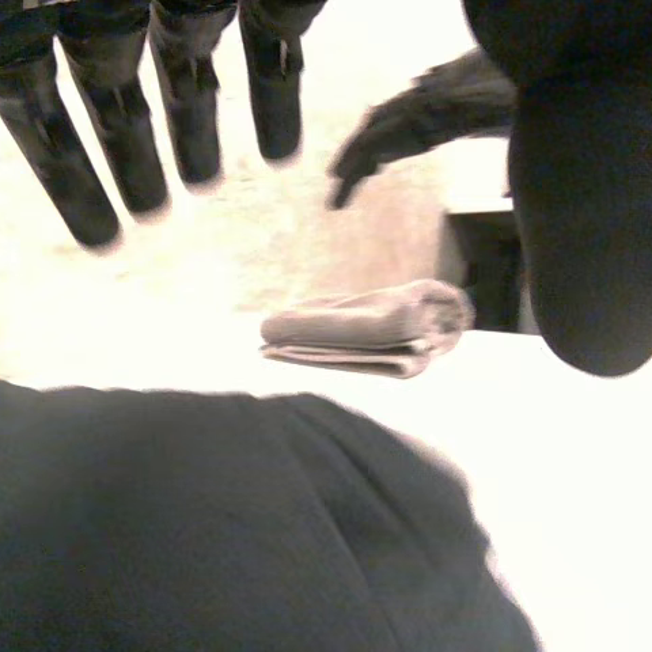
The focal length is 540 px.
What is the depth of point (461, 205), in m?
1.770
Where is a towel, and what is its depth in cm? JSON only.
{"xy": [387, 332], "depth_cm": 57.7}
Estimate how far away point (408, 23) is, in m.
1.409
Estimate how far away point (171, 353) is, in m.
0.751
